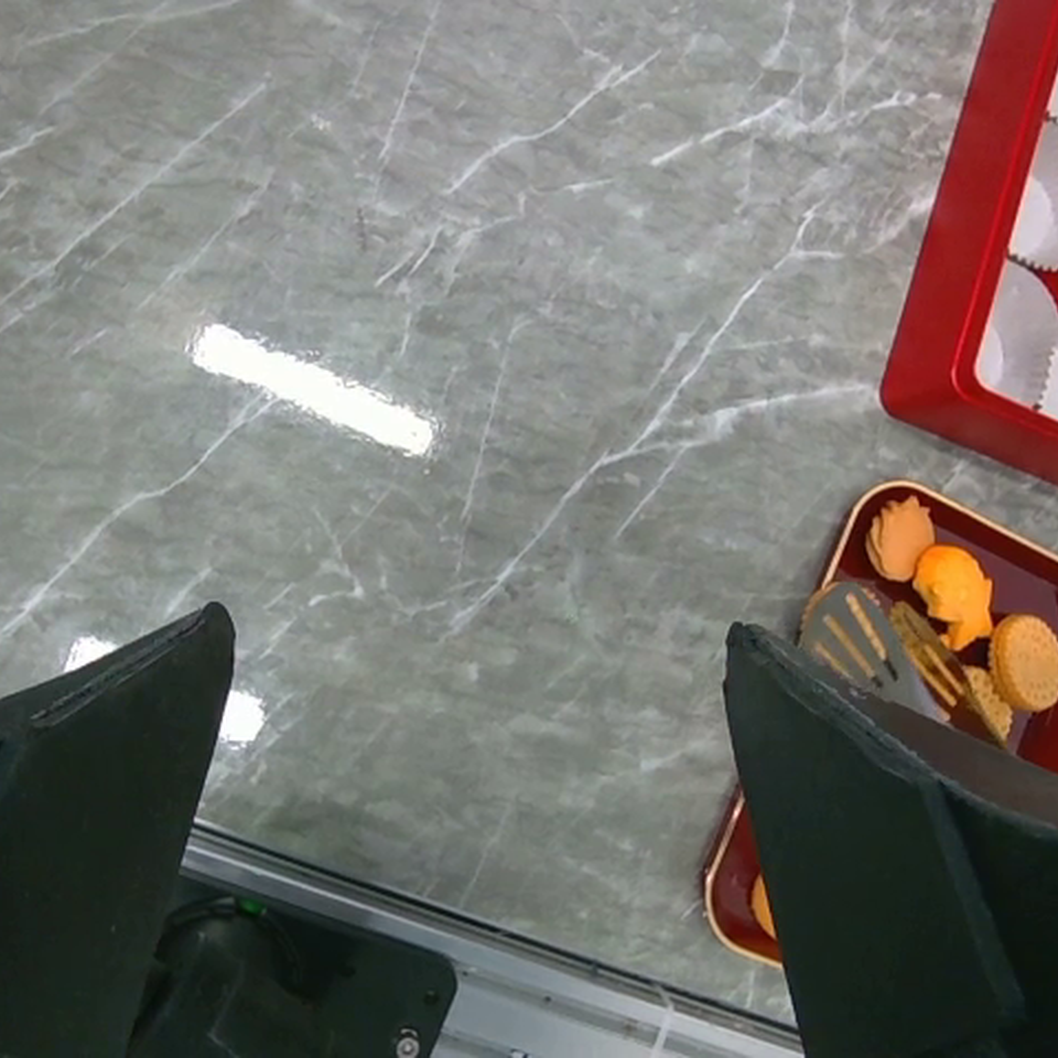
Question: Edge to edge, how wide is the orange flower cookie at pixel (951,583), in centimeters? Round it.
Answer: The orange flower cookie at pixel (951,583): about 3 centimeters.

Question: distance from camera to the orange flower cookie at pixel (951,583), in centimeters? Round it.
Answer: Roughly 42 centimeters.

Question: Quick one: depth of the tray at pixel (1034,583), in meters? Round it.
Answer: The camera is 0.45 meters from the tray at pixel (1034,583).

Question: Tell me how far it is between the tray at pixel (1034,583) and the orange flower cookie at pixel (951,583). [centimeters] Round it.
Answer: It comes to 7 centimeters.

